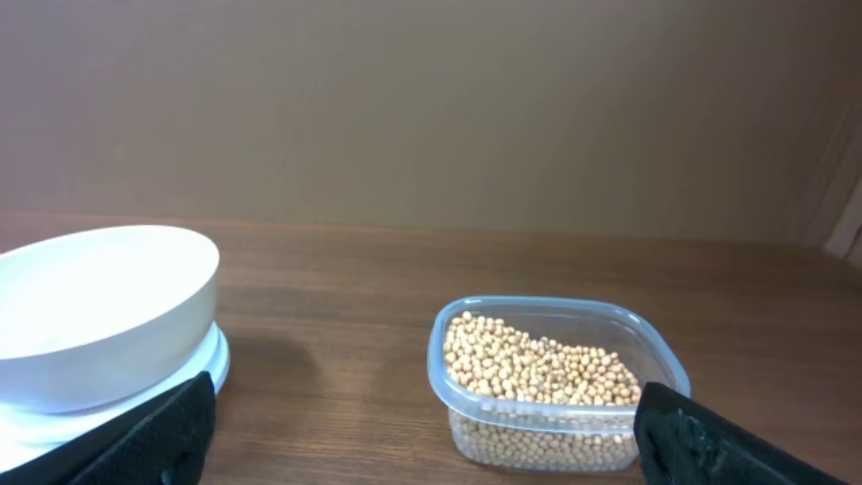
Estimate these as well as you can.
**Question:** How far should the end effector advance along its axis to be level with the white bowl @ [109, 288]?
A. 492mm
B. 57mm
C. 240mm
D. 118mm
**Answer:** C. 240mm

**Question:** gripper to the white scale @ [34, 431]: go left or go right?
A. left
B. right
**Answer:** A. left

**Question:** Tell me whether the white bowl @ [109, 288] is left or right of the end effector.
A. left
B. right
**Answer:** A. left

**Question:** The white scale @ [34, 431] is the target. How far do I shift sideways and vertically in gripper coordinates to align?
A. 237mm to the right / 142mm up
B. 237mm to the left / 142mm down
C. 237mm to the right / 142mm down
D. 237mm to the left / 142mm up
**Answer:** B. 237mm to the left / 142mm down

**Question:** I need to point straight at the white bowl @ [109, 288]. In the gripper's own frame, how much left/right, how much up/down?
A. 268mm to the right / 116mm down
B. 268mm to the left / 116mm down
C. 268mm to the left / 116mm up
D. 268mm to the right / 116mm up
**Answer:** B. 268mm to the left / 116mm down

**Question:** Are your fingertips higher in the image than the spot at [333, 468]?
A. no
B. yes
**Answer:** B. yes

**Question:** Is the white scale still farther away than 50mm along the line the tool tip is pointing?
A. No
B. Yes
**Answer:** B. Yes

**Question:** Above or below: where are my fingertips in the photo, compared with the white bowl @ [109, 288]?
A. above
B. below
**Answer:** B. below

